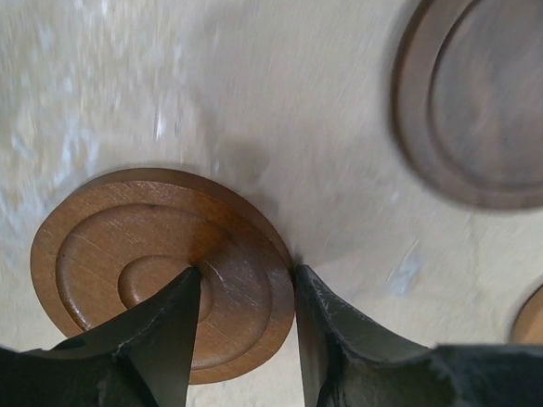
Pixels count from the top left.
Point x=350, y=297 has a depth from the camera of 15.8 cm.
In this image, the depth of point x=150, y=286 is roughly 15.0 cm.
The estimated depth of point x=24, y=13 from the camera is 11.0 cm.
